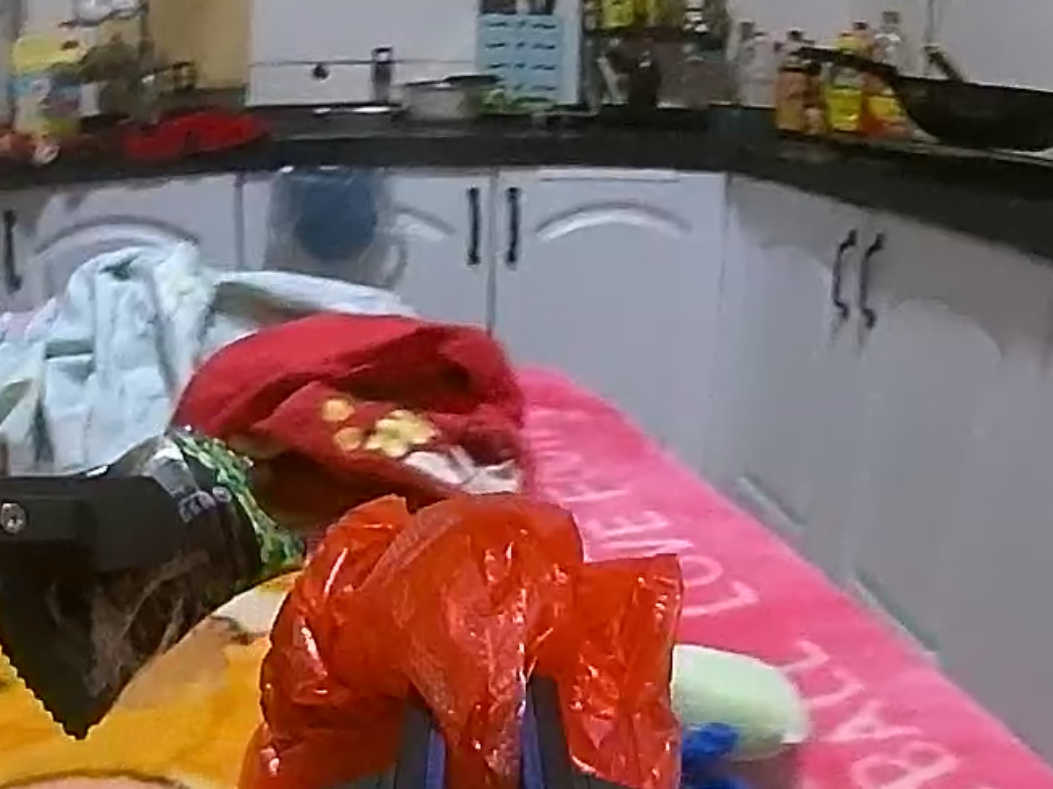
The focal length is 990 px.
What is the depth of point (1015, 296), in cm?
95.5
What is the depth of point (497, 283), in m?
1.621
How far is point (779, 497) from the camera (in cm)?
156.4
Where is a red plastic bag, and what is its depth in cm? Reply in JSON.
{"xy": [449, 602], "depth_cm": 13.3}
